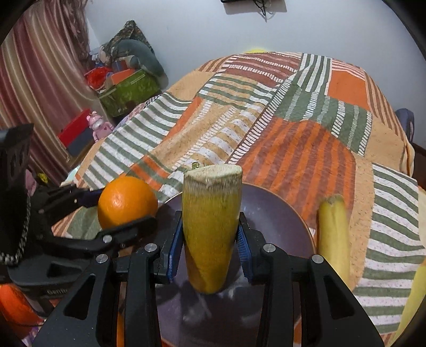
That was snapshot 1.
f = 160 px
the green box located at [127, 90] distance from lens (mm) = 1145
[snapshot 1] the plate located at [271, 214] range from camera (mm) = 161
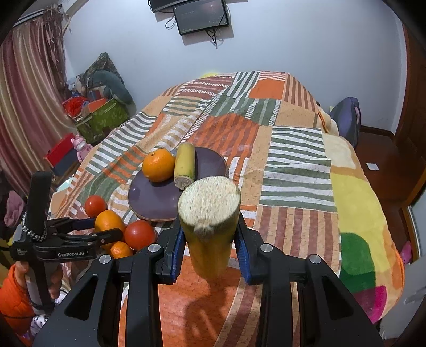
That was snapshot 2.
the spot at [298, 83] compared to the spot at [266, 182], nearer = spot at [266, 182]
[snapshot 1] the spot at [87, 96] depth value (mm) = 1139
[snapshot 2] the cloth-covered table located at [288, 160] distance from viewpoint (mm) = 282
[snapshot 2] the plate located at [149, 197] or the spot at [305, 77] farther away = spot at [305, 77]
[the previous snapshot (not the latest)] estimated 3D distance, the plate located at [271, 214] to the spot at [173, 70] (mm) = 1557
